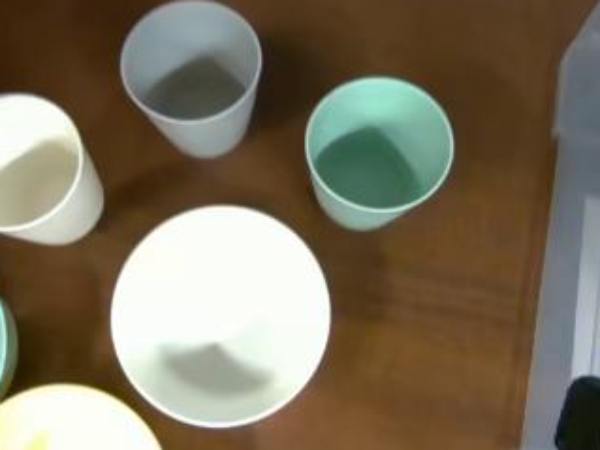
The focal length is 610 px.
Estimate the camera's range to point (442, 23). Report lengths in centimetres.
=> 44.1 cm
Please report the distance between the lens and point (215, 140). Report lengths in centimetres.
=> 36.7 cm
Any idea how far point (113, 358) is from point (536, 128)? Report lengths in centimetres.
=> 31.7 cm
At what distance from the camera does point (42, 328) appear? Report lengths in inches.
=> 14.9 in
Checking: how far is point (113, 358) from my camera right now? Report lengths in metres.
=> 0.375 m
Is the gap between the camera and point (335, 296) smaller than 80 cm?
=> yes
